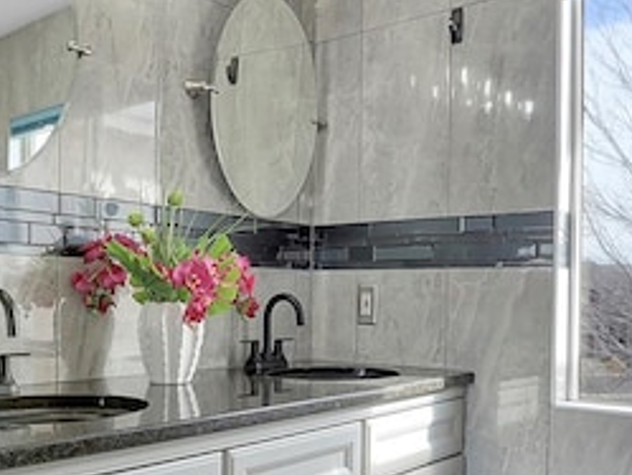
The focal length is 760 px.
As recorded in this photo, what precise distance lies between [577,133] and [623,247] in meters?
0.34

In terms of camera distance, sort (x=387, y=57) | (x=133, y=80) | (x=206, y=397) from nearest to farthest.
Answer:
(x=206, y=397), (x=133, y=80), (x=387, y=57)

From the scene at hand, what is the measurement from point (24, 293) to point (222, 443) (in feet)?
2.07

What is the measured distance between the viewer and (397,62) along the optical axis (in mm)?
2481

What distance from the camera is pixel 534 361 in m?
2.13

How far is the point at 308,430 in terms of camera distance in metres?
1.62

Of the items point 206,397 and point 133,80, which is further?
point 133,80

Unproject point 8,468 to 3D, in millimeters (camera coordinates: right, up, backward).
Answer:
(-452, -339, -1043)

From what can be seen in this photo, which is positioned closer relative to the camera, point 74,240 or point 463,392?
point 74,240

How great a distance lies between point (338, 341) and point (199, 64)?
3.23 ft

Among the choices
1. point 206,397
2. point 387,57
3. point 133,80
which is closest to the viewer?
point 206,397

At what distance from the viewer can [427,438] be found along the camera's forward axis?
2050 millimetres

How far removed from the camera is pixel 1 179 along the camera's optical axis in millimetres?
1669

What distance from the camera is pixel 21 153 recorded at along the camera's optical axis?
1.69 metres

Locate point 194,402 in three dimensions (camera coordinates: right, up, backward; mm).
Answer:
(-255, -344, -1529)

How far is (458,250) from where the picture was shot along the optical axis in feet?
7.56

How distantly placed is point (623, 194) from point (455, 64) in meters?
0.60

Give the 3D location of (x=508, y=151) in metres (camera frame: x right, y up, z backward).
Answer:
(0.53, 0.23, -2.24)

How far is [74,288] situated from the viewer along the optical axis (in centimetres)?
180

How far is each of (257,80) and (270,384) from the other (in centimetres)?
102

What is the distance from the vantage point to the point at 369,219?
2.49 metres

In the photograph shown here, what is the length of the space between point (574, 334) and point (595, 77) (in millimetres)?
700

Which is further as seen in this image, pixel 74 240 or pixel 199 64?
pixel 199 64
